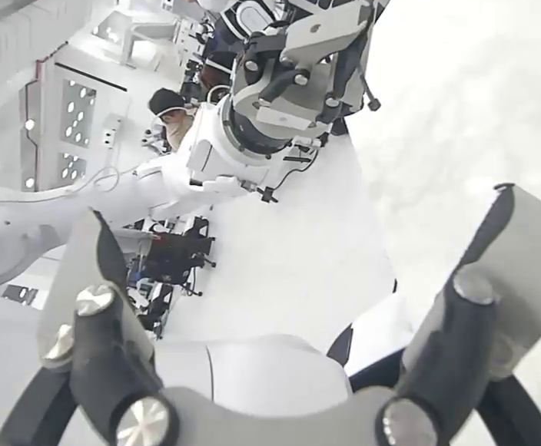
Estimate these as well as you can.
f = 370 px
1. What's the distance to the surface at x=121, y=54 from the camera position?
214.5in
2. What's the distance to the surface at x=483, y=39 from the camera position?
11.5in
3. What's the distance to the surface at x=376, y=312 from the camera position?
33.8in
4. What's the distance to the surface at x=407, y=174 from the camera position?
13.6in
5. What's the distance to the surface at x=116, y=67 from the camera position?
208.0in
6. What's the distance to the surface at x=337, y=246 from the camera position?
69.5in
